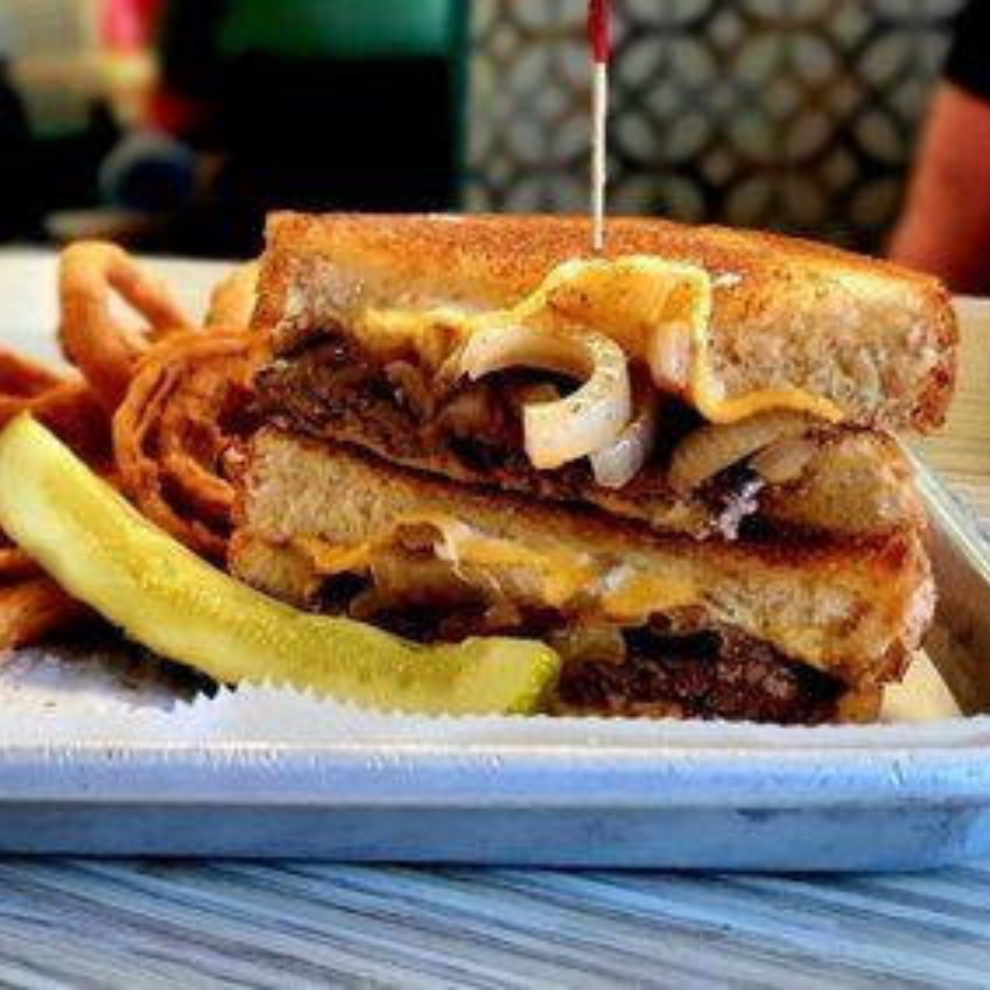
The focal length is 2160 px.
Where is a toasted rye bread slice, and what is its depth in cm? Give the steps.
Location: (578, 561)
Edge pixels: (243, 505), (928, 617)
Size in pixels = √((928 - 243)² + (617 - 505)²) = 694 px
Real size ≈ 11.6 cm
Distance from the camera = focal length × real size / size in pixels = 2160 × 11.6 / 694 = 36.1 cm
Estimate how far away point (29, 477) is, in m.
0.39
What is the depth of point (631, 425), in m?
0.35
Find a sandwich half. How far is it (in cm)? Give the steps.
Location: (599, 453)
Edge pixels: (257, 383), (921, 515)
Size in pixels = √((921 - 257)² + (515 - 383)²) = 677 px
Real size ≈ 11.3 cm
Distance from the camera = focal length × real size / size in pixels = 2160 × 11.3 / 677 = 36.1 cm
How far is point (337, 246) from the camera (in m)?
0.38
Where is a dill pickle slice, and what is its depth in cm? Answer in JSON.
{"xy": [232, 606], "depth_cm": 37.1}
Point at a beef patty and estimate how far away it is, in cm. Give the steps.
Location: (474, 435)
Edge pixels: (260, 372), (746, 515)
Size in pixels = √((746 - 260)² + (515 - 372)²) = 507 px
Real size ≈ 8.6 cm
Distance from the camera = focal length × real size / size in pixels = 2160 × 8.6 / 507 = 36.6 cm
